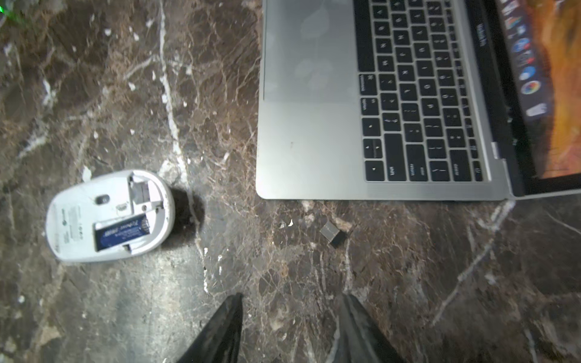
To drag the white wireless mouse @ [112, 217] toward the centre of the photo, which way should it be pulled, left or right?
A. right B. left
A
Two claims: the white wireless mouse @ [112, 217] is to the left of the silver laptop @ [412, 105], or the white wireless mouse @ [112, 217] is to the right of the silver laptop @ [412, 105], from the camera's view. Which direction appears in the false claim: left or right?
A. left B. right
B
